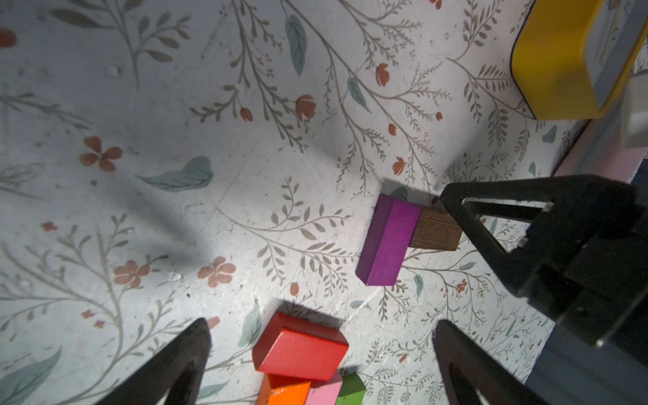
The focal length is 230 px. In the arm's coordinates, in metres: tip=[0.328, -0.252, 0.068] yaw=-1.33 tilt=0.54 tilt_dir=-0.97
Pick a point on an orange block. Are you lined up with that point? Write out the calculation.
Orange block: pixel (282, 390)
Spot straight below the gripper: (283, 269)
Error right in the picture ≈ -0.008 m
Error up in the picture ≈ -0.072 m
Picture right, in the arm's axes = (cos(yaw), sin(yaw)) = (cos(-1.33), sin(-1.33)) = (0.238, -0.971)
Picture up, in the arm's axes = (-sin(yaw), cos(yaw)) = (0.971, 0.238)
Move = error right * picture right + error up * picture up = -0.008 * (0.238, -0.971) + (-0.072) * (0.971, 0.238) = (-0.072, -0.009) m
New position = tip + move = (0.328, -0.252) + (-0.072, -0.009) = (0.256, -0.261) m
Distance to move = sqrt((-0.072)^2 + (-0.009)^2) = 0.073 m
Lined up (within 0.02 m)? 0.073 >= 0.02, so no
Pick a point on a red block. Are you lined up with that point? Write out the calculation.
Red block: pixel (300, 349)
Spot straight below the gripper: (283, 269)
Error right in the picture ≈ 0.005 m
Error up in the picture ≈ -0.048 m
Picture right, in the arm's axes = (cos(yaw), sin(yaw)) = (cos(-1.33), sin(-1.33)) = (0.238, -0.971)
Picture up, in the arm's axes = (-sin(yaw), cos(yaw)) = (0.971, 0.238)
Move = error right * picture right + error up * picture up = 0.005 * (0.238, -0.971) + (-0.048) * (0.971, 0.238) = (-0.045, -0.016) m
New position = tip + move = (0.328, -0.252) + (-0.045, -0.016) = (0.283, -0.268) m
Distance to move = sqrt((-0.045)^2 + (-0.016)^2) = 0.048 m
Lined up (within 0.02 m)? 0.048 >= 0.02, so no
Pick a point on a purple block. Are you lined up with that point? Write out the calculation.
Purple block: pixel (395, 220)
Spot straight below the gripper: (283, 269)
Error right in the picture ≈ 0.072 m
Error up in the picture ≈ 0.022 m
Picture right, in the arm's axes = (cos(yaw), sin(yaw)) = (cos(-1.33), sin(-1.33)) = (0.238, -0.971)
Picture up, in the arm's axes = (-sin(yaw), cos(yaw)) = (0.971, 0.238)
Move = error right * picture right + error up * picture up = 0.072 * (0.238, -0.971) + 0.022 * (0.971, 0.238) = (0.038, -0.065) m
New position = tip + move = (0.328, -0.252) + (0.038, -0.065) = (0.366, -0.317) m
Distance to move = sqrt(0.038^2 + (-0.065)^2) = 0.075 m
Lined up (within 0.02 m)? 0.075 >= 0.02, so no
